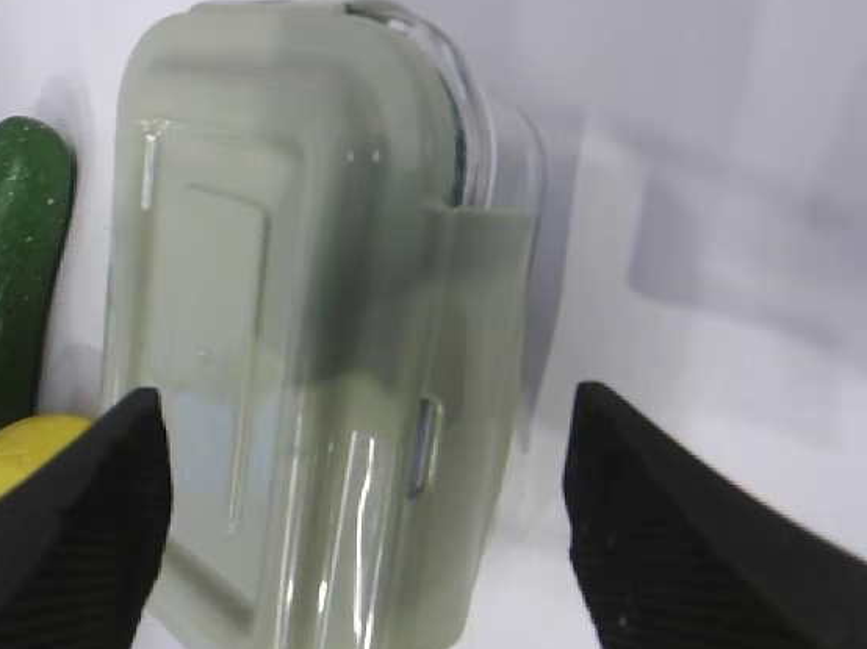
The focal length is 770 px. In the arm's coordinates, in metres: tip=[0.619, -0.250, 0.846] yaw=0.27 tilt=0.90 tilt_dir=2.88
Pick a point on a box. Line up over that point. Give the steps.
Box: at (321, 337)
Spot straight below the gripper: (391, 430)
Gap right in the picture: about -0.011 m
Gap up in the picture: about 0.016 m
Picture right, in the arm's axes = (cos(yaw), sin(yaw)) = (cos(0.27), sin(0.27)) = (0.964, 0.267)
Picture up, in the arm's axes = (-sin(yaw), cos(yaw)) = (-0.267, 0.964)
Move = gap right * picture right + gap up * picture up = -0.011 * (0.964, 0.267) + 0.016 * (-0.267, 0.964) = (-0.015, 0.012) m
Target = tip + move = (0.619, -0.250) + (-0.015, 0.012) = (0.604, -0.238) m
Length of the move = sqrt((-0.015)^2 + 0.012^2) = 0.019 m
Lined up to begin with (within 0.02 m)? 0.019 < 0.02, so yes
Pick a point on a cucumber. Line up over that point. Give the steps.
Cucumber: at (3, 265)
Spot straight below the gripper: (391, 430)
Gap right in the picture: about -0.233 m
Gap up in the picture: about 0.027 m
Picture right, in the arm's axes = (cos(yaw), sin(yaw)) = (cos(0.27), sin(0.27)) = (0.964, 0.267)
Picture up, in the arm's axes = (-sin(yaw), cos(yaw)) = (-0.267, 0.964)
Move = gap right * picture right + gap up * picture up = -0.233 * (0.964, 0.267) + 0.027 * (-0.267, 0.964) = (-0.232, -0.036) m
Target = tip + move = (0.619, -0.250) + (-0.232, -0.036) = (0.387, -0.286) m
Length of the move = sqrt((-0.232)^2 + (-0.036)^2) = 0.235 m
Lined up to begin with (within 0.02 m)? 0.235 >= 0.02, so no
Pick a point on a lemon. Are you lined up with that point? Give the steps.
Lemon: at (24, 448)
Spot straight below the gripper: (391, 430)
Gap right in the picture: about -0.198 m
Gap up in the picture: about -0.038 m
Picture right, in the arm's axes = (cos(yaw), sin(yaw)) = (cos(0.27), sin(0.27)) = (0.964, 0.267)
Picture up, in the arm's axes = (-sin(yaw), cos(yaw)) = (-0.267, 0.964)
Move = gap right * picture right + gap up * picture up = -0.198 * (0.964, 0.267) + (-0.038) * (-0.267, 0.964) = (-0.181, -0.089) m
Target = tip + move = (0.619, -0.250) + (-0.181, -0.089) = (0.438, -0.339) m
Length of the move = sqrt((-0.181)^2 + (-0.089)^2) = 0.202 m
Lined up (within 0.02 m)? 0.202 >= 0.02, so no
